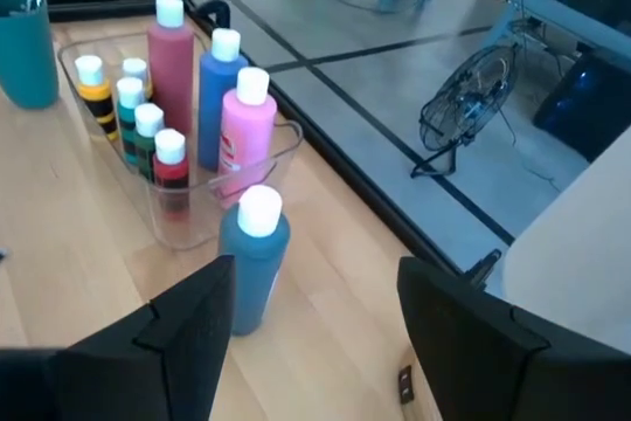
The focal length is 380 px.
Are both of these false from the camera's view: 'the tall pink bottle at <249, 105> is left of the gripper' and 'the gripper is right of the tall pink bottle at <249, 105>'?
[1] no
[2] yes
[1]
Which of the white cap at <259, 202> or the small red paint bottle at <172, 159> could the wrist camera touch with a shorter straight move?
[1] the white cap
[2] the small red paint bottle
[1]
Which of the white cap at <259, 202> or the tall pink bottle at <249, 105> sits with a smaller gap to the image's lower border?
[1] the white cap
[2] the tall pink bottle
[1]
